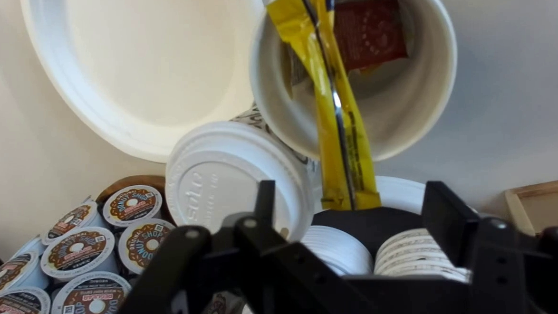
Query: What depth does the camera see the red packet at? Answer in a sentence. If it isn't there, say not visible.
Result: The camera sees the red packet at a depth of 19.9 centimeters.
Query: Point to the yellow packet. If it isn't there, say not visible.
Result: (340, 118)
Query: The spot at pixel (513, 77) and the spot at pixel (443, 91): which of them is farther from the lens? Answer in a sentence.
Result: Ranking the spot at pixel (513, 77) and the spot at pixel (443, 91) by depth, the farther comes out as the spot at pixel (513, 77).
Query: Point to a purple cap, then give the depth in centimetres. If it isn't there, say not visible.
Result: not visible
